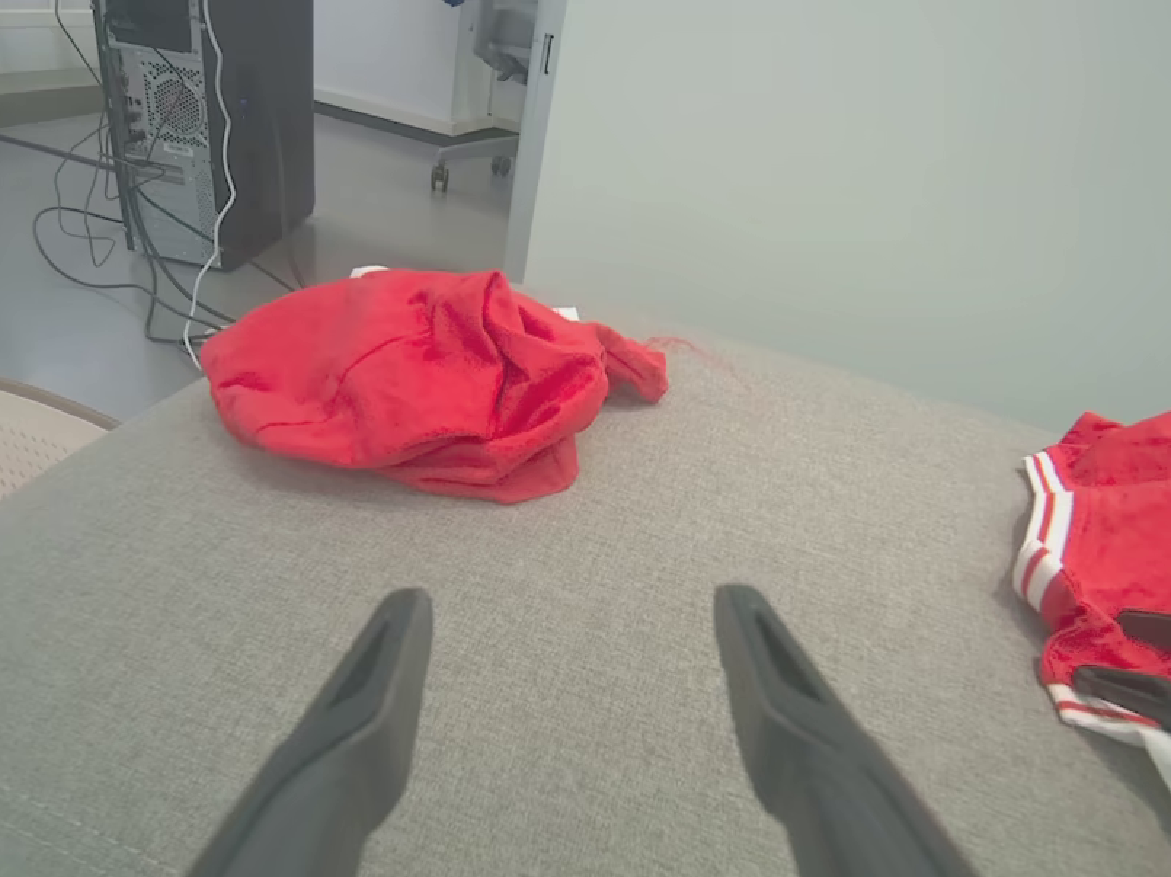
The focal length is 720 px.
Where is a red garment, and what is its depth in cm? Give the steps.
Position in the image: (400, 373)
Endpoints: (406, 484), (457, 275)
Span in the image = √((457 - 406)² + (484 - 275)²) = 215 px
True span ≈ 8.7 cm
Distance = focal length · true span / span in the image = 720 · 8.7 / 215 = 29.1 cm
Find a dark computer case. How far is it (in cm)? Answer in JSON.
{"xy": [154, 125], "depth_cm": 118.9}
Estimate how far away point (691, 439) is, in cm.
36.2
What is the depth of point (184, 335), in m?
1.173
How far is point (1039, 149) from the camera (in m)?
0.631
